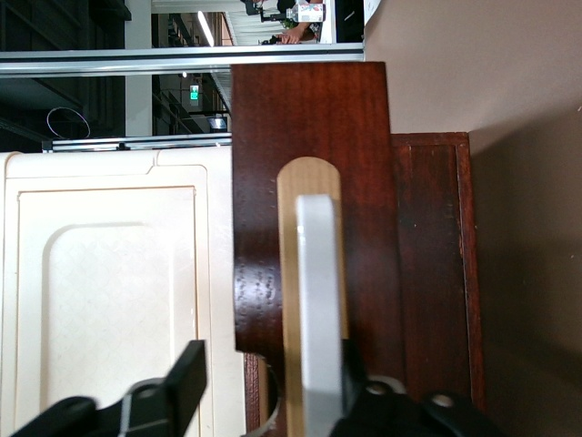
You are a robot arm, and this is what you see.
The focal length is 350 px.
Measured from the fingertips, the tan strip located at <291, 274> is 35 mm away.
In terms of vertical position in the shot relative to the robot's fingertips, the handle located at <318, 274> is further up.
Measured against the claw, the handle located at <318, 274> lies right.
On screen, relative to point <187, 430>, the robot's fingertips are higher.
